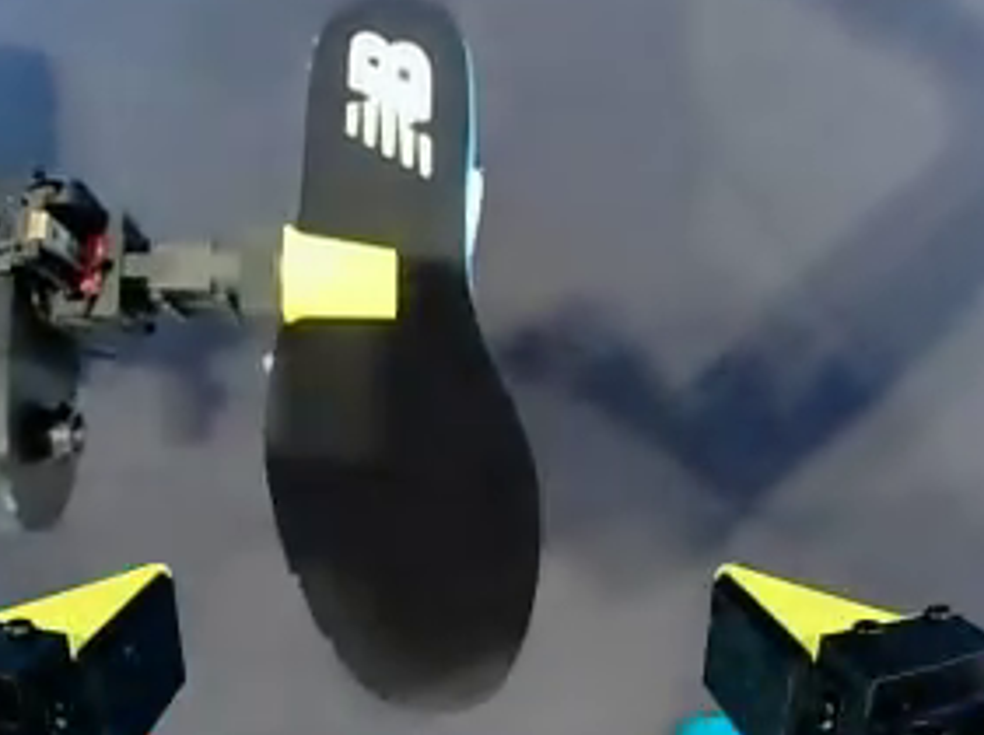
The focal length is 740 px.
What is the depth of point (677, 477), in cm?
43.5
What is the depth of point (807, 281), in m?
0.443
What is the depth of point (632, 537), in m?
0.433
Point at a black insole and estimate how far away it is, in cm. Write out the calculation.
Pixel: (400, 474)
Edges: (272, 376), (483, 342)
Span in the image = √((483 − 272)² + (376 − 342)²) = 214 px
Real span ≈ 6.9 cm
Distance = focal length × real span / span in the image = 740 × 6.9 / 214 = 23.9 cm
